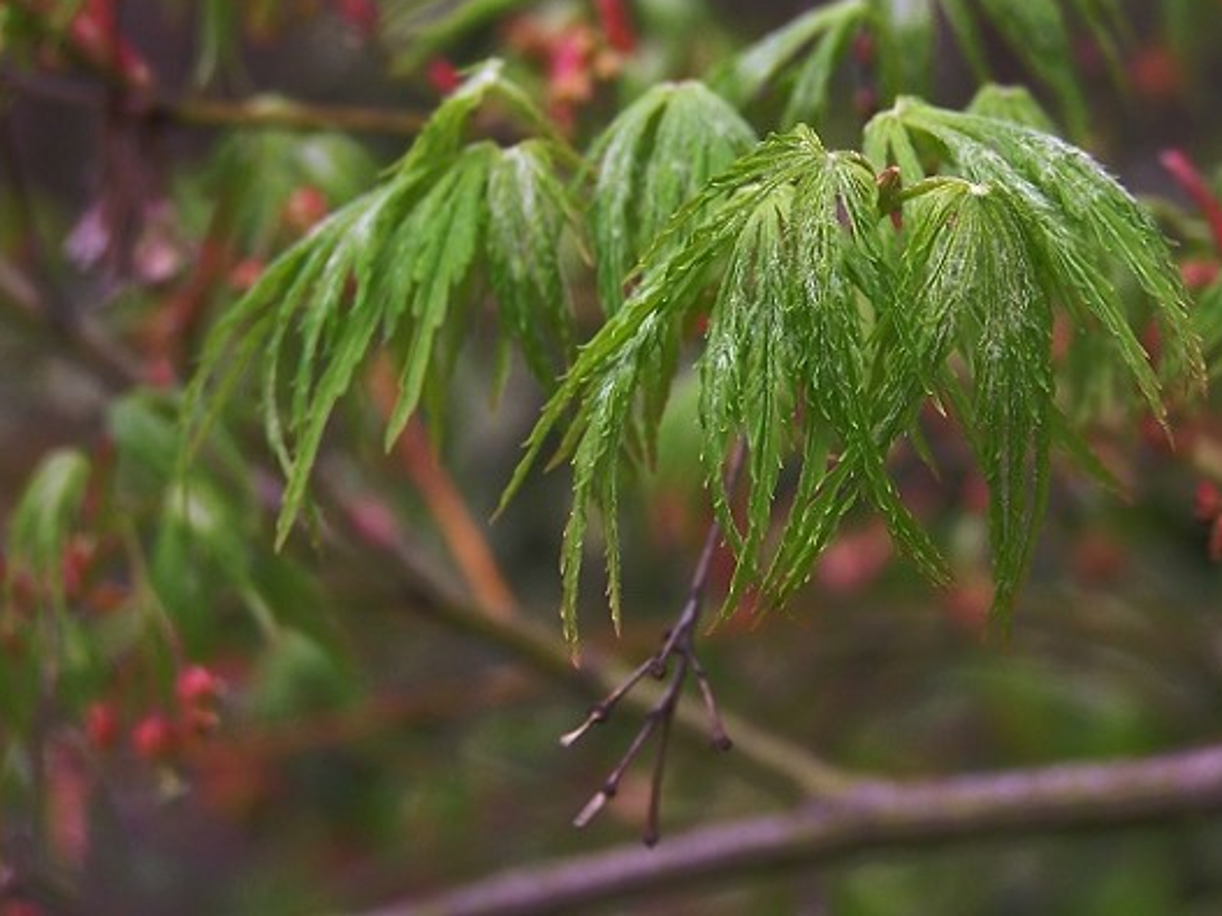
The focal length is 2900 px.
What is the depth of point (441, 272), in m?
0.361
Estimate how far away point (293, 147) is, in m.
0.476
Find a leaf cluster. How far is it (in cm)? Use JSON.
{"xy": [868, 335], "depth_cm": 34.0}
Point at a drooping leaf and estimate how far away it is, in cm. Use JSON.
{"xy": [750, 355], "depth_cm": 32.4}
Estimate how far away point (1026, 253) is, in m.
0.328
